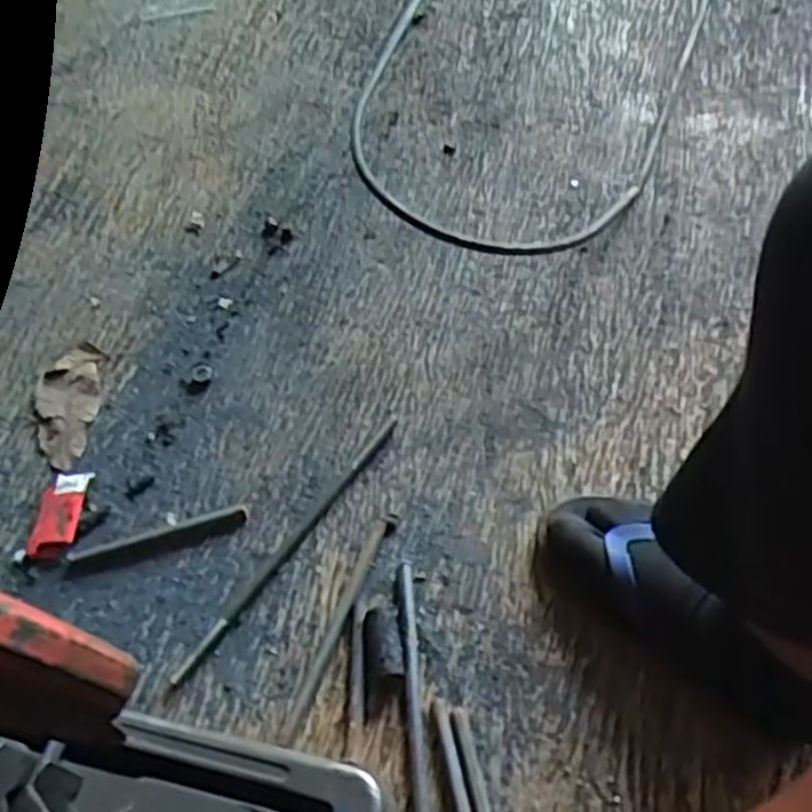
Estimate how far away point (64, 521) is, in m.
0.750
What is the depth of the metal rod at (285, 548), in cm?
73.0
